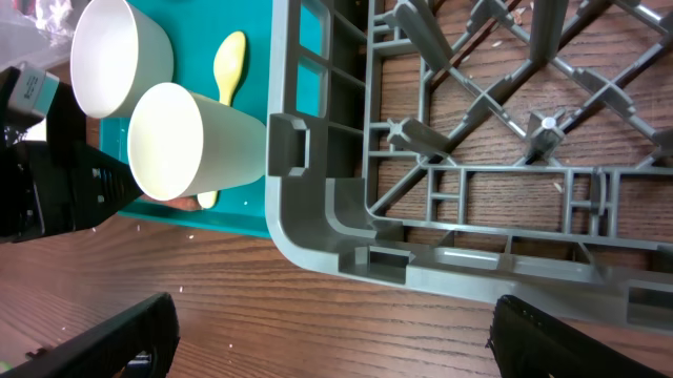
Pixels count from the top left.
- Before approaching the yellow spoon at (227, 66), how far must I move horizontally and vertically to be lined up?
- 93 millimetres left, then 44 millimetres up
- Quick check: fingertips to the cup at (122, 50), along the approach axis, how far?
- 294 millimetres
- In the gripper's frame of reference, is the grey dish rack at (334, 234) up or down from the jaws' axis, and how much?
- 27 millimetres down
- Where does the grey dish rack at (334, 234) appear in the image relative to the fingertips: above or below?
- Above
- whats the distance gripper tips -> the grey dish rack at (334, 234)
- 88 millimetres
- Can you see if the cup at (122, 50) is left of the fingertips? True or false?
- True
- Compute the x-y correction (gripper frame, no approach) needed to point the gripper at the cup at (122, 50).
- 215 millimetres left, then 55 millimetres up
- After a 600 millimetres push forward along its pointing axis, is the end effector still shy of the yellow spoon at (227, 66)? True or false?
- False
